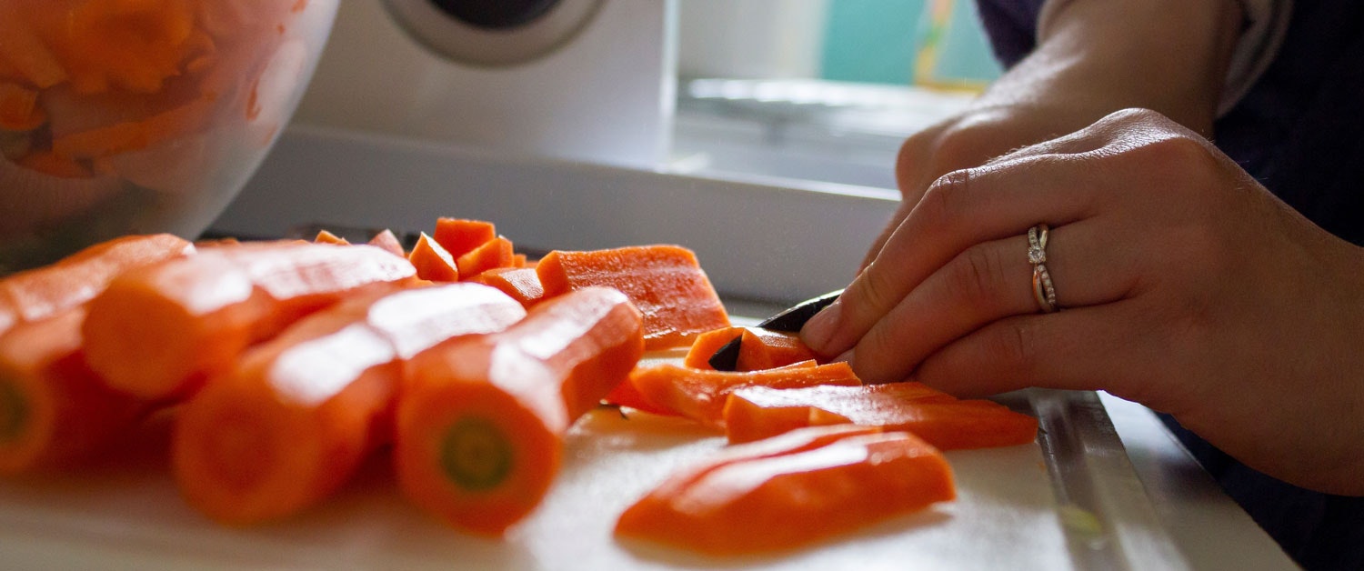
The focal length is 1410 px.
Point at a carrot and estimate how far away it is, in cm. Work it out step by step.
Pixel: (316, 398)
Endpoints: (185, 494), (486, 286)
Apparent size = √((486 − 185)² + (494 − 286)²) = 366 px
Physical size ≈ 5.8 cm
Distance from the camera = focal length × physical size ÷ apparent size = 1410 × 5.8 ÷ 366 = 22.3 cm
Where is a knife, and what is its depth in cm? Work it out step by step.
Pixel: (774, 325)
Endpoints: (709, 364), (840, 289)
Apparent size = √((840 − 709)² + (364 − 289)²) = 151 px
Physical size ≈ 3.7 cm
Distance from the camera = focal length × physical size ÷ apparent size = 1410 × 3.7 ÷ 151 = 34.5 cm
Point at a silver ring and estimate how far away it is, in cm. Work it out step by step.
Pixel: (1039, 267)
Endpoints: (1034, 226), (1047, 312)
Apparent size = √((1047 − 1034)² + (312 − 226)²) = 87 px
Physical size ≈ 1.9 cm
Distance from the camera = focal length × physical size ÷ apparent size = 1410 × 1.9 ÷ 87 = 30.8 cm
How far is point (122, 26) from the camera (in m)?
0.305
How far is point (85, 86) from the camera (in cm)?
31.2
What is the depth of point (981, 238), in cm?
31.4
